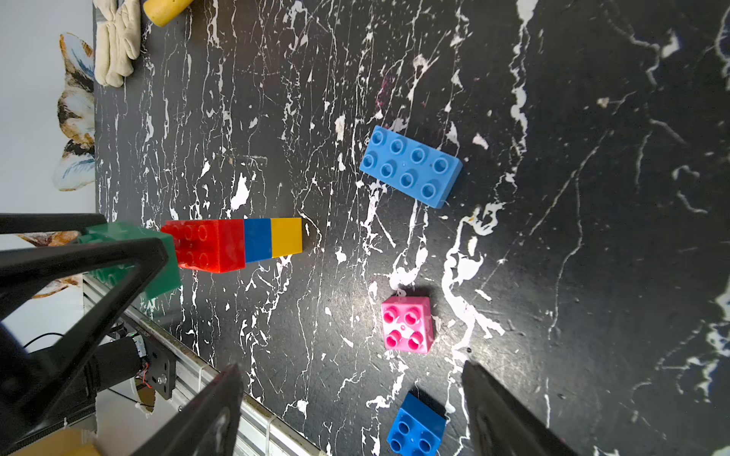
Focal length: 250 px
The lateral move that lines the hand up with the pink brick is 3.3cm right.
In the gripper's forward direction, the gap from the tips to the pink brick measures 7.3cm.
